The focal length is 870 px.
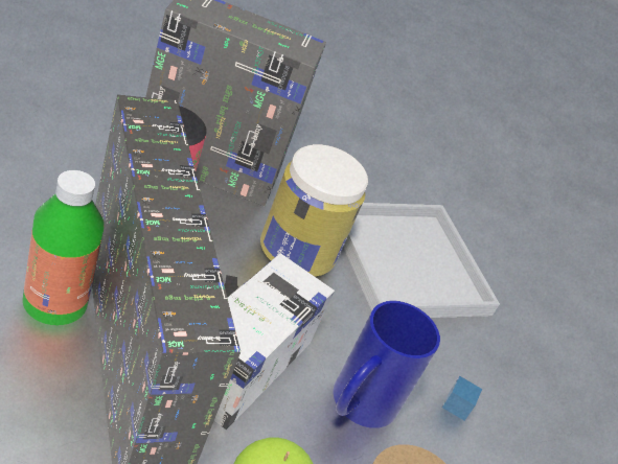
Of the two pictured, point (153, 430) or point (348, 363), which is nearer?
point (153, 430)

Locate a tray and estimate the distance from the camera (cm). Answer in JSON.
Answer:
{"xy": [416, 261], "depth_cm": 101.0}

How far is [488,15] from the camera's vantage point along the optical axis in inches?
63.37

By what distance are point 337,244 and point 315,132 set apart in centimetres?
27.7

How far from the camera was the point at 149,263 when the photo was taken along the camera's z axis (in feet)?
2.040

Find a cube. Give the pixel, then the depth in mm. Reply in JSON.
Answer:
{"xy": [462, 398], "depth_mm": 843}

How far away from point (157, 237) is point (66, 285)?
15.9cm

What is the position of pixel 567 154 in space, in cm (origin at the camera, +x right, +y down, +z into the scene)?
(38.9, -11.7, 131.2)

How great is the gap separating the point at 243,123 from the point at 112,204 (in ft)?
0.754

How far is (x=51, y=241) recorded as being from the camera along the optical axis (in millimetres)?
727

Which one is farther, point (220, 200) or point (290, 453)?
point (220, 200)

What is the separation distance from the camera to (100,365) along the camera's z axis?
774mm

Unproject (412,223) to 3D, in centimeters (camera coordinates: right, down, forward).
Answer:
(12.6, -1.1, 106.2)

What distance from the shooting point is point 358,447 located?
79.4 cm

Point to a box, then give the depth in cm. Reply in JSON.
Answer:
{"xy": [234, 87], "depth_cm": 91.7}

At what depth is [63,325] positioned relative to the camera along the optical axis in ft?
2.608

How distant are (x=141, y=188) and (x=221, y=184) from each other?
322mm

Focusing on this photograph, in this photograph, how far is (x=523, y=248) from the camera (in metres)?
1.099

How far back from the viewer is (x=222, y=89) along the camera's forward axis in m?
0.922

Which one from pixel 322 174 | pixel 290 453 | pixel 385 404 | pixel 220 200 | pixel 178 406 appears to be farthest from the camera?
pixel 220 200
